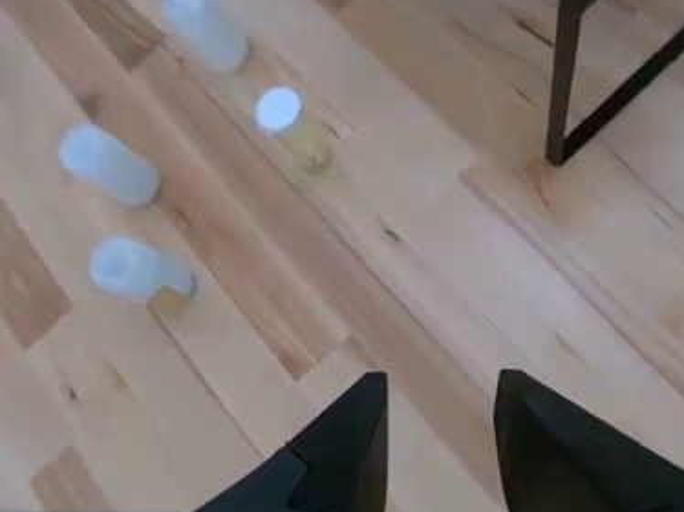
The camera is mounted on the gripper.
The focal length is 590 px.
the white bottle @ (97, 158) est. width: 32 mm
